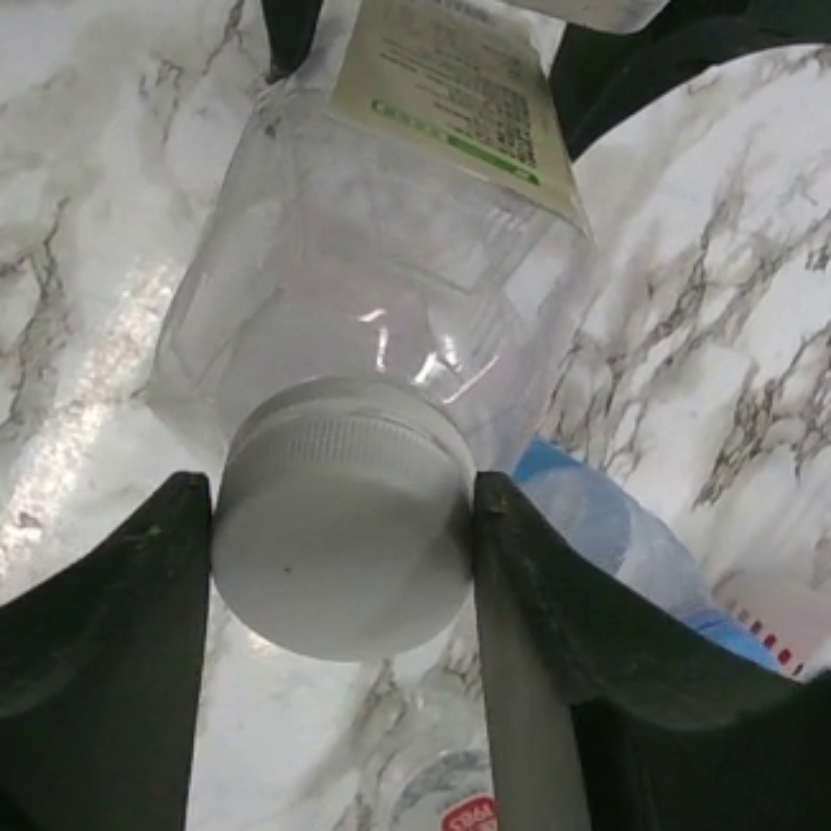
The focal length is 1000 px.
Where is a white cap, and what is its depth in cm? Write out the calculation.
Location: (340, 523)
Opposite edges: (338, 659), (346, 381)
Span in the image = sqrt((346 - 338)**2 + (659 - 381)**2) = 278 px
Real span ~ 4.2 cm
Depth = focal length * real span / span in the image = 1000 * 4.2 / 278 = 15.1 cm
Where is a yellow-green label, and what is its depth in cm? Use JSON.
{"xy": [442, 72], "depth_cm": 22.3}
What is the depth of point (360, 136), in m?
0.181
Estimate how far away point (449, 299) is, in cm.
17.8
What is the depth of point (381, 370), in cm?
17.0
